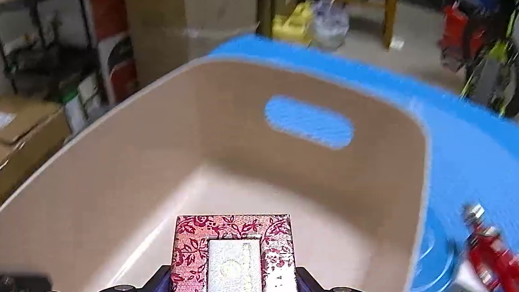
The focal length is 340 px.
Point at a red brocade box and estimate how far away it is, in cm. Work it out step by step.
Pixel: (235, 283)
Edges: (172, 285), (296, 285)
Size in pixels = 296 - 172 = 124 px
Real size ≈ 4.5 cm
Depth = focal length · real size / size in pixels = 340 · 4.5 / 124 = 12.3 cm
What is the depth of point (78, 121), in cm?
103.0
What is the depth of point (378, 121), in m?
0.247
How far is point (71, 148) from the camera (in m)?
0.202
